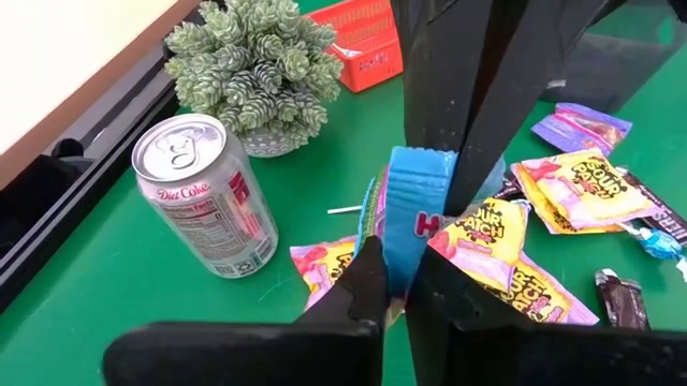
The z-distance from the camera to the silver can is 19.5 cm.
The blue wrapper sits 8.3 cm from the camera.
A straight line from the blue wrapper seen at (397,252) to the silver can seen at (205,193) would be 14.6 cm long.
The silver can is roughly 6.2 cm across.
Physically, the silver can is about 12.6 cm in length.
